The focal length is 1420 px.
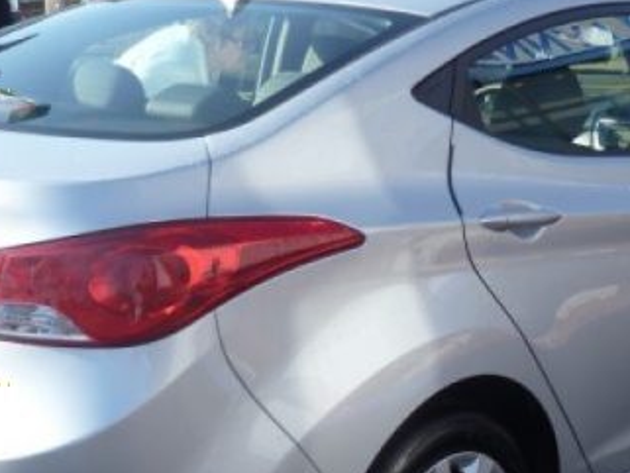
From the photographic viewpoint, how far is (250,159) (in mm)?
2817

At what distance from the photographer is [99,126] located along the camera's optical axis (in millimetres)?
3091

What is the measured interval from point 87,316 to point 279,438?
44 centimetres

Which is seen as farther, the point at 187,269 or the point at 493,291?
the point at 493,291

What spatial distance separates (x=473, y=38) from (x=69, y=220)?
124cm

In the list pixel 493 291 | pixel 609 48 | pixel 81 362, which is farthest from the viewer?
pixel 609 48

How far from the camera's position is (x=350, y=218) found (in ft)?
9.45

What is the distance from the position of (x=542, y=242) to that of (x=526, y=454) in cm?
53

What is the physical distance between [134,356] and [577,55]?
5.58 ft

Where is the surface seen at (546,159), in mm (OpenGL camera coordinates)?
(558, 184, -3400)

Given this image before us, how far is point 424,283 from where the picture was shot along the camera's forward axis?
2981 millimetres

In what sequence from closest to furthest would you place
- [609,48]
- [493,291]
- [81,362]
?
[81,362]
[493,291]
[609,48]

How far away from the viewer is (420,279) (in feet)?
9.76

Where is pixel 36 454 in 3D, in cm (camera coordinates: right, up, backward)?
(-49, -38, -251)

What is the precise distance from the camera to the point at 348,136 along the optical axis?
9.89 feet

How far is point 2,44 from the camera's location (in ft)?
12.8

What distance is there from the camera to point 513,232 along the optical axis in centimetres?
321

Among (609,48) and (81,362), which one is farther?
(609,48)

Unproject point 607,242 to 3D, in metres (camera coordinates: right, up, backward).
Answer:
(0.72, -0.01, -3.46)

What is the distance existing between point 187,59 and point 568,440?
130 cm

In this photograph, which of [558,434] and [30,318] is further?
[558,434]

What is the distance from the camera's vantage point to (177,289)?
260cm

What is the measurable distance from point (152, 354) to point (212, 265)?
0.21 metres
